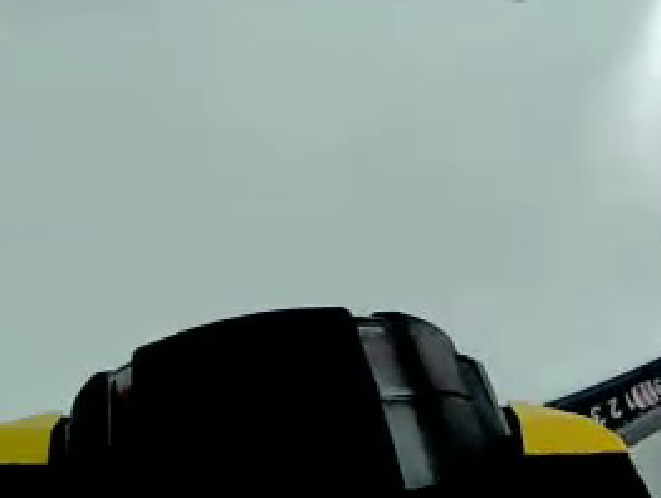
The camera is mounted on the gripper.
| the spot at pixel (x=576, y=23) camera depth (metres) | 0.452 |
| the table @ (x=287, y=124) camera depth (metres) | 0.247 |
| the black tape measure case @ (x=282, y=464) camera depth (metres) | 0.071 |
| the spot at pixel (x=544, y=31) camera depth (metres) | 0.411 |
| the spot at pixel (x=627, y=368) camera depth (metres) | 0.196 |
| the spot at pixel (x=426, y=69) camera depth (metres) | 0.313 |
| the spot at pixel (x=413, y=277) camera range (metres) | 0.204 |
